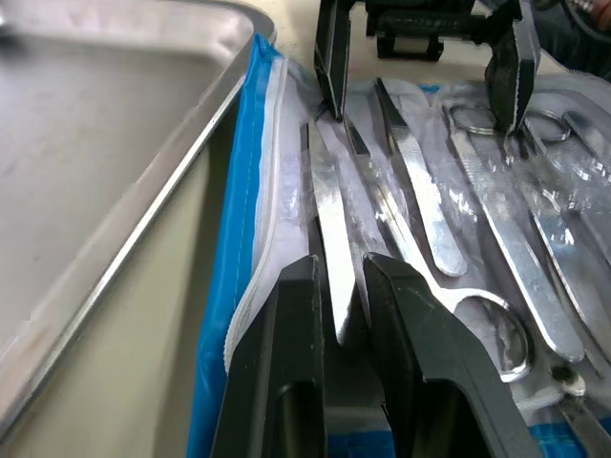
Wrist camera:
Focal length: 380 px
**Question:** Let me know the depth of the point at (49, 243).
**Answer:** 12.8 cm

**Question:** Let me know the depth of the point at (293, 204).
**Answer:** 12.1 cm

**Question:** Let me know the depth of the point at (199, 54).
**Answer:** 22.1 cm

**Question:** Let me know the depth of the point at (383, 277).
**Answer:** 8.1 cm

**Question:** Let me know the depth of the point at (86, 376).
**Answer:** 9.8 cm

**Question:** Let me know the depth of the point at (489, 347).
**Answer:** 9.7 cm

